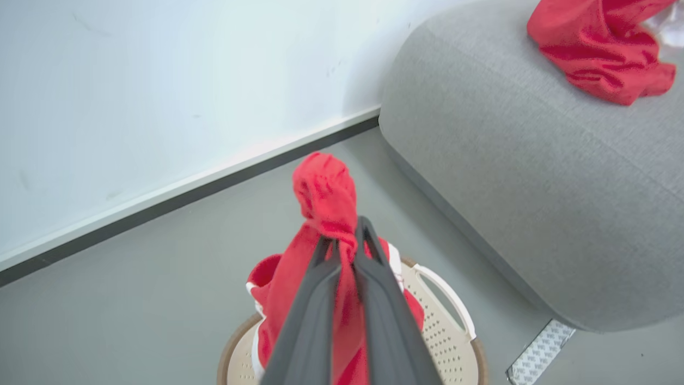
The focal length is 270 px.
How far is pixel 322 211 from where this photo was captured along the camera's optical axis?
8.7 cm

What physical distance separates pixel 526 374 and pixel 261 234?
556mm

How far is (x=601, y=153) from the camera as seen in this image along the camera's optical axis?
0.292 metres

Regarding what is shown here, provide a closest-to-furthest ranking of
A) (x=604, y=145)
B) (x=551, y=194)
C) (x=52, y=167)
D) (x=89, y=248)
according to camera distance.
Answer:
1. (x=604, y=145)
2. (x=551, y=194)
3. (x=52, y=167)
4. (x=89, y=248)

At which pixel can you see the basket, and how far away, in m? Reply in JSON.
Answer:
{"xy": [447, 317], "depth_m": 0.351}

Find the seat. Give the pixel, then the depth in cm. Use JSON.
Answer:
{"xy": [537, 175], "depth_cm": 33.9}

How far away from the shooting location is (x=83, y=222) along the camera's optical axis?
1.593 ft

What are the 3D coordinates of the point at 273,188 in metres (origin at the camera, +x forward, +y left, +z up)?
(0.635, 0.165, 0.008)

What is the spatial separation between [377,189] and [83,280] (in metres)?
0.637

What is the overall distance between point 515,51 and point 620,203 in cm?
23.6

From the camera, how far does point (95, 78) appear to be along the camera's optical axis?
1.178 ft

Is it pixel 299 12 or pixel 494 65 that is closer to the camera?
pixel 494 65

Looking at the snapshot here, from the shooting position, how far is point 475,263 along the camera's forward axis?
1.774 feet

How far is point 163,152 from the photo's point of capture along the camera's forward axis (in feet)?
1.616

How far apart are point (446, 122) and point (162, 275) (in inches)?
23.22

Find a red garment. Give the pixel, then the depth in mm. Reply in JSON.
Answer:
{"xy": [325, 186], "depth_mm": 88}

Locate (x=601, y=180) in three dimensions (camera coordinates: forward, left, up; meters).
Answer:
(0.291, -0.297, 0.014)

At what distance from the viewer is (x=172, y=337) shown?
0.435 m

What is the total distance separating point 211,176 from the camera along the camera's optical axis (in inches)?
22.84

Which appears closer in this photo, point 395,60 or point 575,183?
point 575,183
